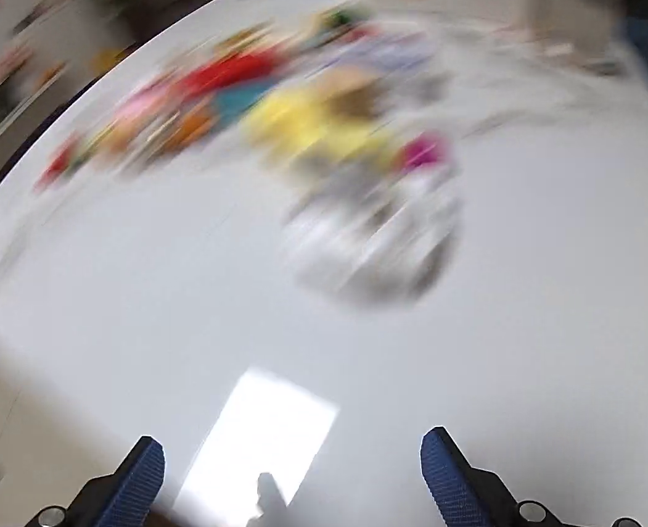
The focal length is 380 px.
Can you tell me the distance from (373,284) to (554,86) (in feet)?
1.061

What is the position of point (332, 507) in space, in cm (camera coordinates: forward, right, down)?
(14.2, 0.5, 10.6)

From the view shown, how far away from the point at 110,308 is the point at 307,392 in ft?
0.479

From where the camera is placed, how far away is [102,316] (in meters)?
0.219

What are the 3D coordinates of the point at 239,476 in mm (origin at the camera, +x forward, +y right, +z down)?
(154, -39, 99)

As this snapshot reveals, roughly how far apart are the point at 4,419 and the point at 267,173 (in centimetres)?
144.6

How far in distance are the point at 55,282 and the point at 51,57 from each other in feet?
9.142

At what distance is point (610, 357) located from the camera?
16.2 centimetres

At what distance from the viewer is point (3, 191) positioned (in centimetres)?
37.0

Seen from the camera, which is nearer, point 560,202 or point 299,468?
point 299,468

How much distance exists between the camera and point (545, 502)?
0.128 metres

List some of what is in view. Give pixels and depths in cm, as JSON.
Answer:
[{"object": "table", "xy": [227, 313], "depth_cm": 20.6}, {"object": "silvery crumpled wrapper", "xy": [375, 237], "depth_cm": 22.2}]

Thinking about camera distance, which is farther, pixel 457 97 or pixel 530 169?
pixel 457 97

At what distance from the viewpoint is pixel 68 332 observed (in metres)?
0.217

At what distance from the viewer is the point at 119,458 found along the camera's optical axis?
0.537 feet

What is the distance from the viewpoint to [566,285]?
0.190 m

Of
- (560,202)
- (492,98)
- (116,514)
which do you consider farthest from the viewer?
(492,98)

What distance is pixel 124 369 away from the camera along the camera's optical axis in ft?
0.638
